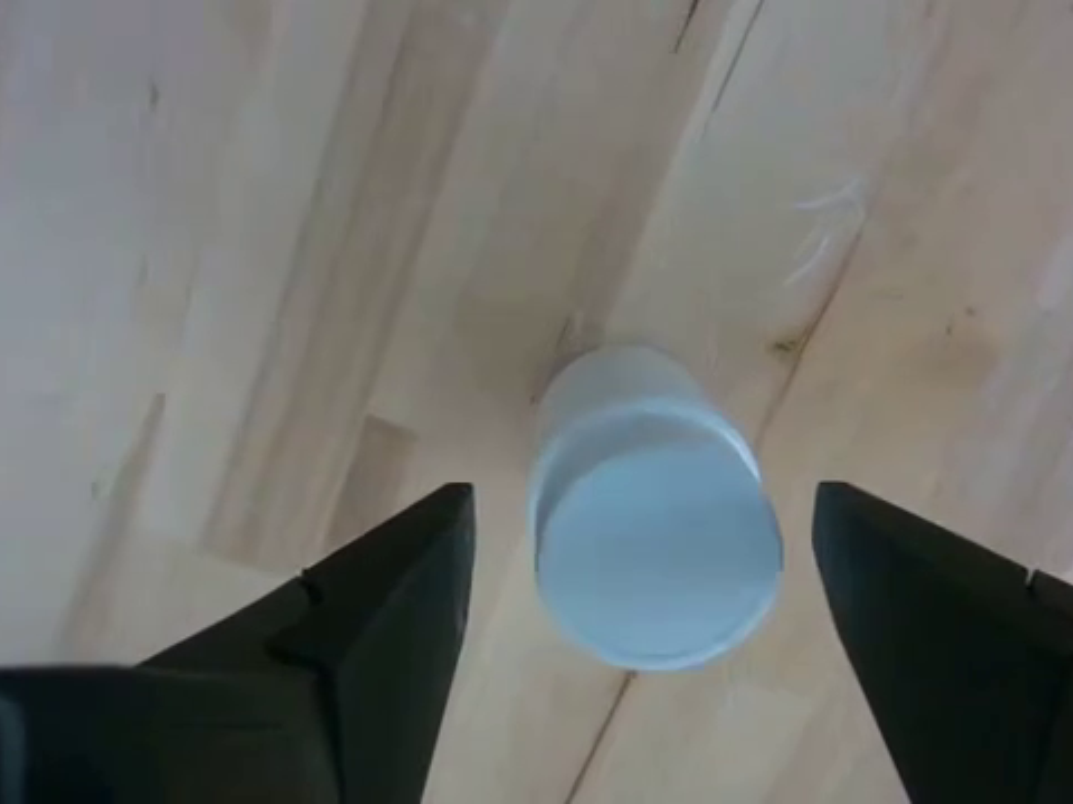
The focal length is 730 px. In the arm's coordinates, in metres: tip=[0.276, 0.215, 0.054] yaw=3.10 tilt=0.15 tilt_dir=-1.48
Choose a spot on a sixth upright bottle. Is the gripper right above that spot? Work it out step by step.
Sixth upright bottle: pixel (653, 537)
Where the gripper would land: (664, 521)
Gap right in the picture ≈ -0.002 m
Gap up in the picture ≈ 0.000 m
Picture right, in the arm's axes = (cos(yaw), sin(yaw)) = (cos(3.10), sin(3.10)) = (-0.999, 0.042)
Picture up, in the arm's axes = (-sin(yaw), cos(yaw)) = (-0.042, -0.999)
Move = gap right · picture right + gap up · picture up = -0.002 · (-0.999, 0.042) + 0.000 · (-0.042, -0.999) = (0.002, 0.000) m
Target = tip + move = (0.276, 0.215) + (0.002, 0.000) = (0.278, 0.215) m
Length of the move = √(0.002² + 0.000²) = 0.002 m
Lined up (within 0.02 m)? 0.002 < 0.02, so yes
